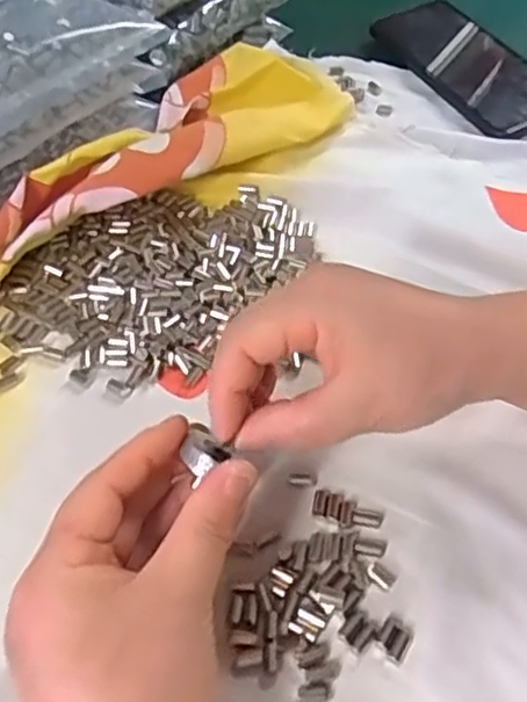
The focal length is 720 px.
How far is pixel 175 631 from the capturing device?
0.826 ft

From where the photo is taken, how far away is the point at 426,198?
0.434 m

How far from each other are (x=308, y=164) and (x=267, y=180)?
0.103 feet

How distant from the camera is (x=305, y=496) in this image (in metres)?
0.341

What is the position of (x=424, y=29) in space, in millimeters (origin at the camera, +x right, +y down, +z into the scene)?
(129, -255, 532)

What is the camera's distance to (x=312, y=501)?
339 millimetres

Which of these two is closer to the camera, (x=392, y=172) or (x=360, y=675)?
(x=360, y=675)

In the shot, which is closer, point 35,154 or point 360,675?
point 360,675

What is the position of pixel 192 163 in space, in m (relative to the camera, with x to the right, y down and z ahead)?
(-0.042, -0.111, 0.415)

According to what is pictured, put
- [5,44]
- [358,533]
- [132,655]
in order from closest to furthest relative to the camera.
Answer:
[132,655]
[358,533]
[5,44]

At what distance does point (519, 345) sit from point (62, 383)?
0.219 m

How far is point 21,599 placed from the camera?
256 mm

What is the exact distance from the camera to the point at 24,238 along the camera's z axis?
38.4 centimetres

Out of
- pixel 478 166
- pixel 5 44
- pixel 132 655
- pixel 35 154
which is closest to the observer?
pixel 132 655

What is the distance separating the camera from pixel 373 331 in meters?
0.278

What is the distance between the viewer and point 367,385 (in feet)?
0.917

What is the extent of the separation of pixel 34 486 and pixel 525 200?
1.050ft

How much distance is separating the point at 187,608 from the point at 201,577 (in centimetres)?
1.0

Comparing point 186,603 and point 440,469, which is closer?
point 186,603

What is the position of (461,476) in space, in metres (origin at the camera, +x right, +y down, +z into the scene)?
(0.090, 0.053, 0.343)

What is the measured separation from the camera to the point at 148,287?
1.310ft

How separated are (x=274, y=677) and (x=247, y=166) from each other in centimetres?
27.5
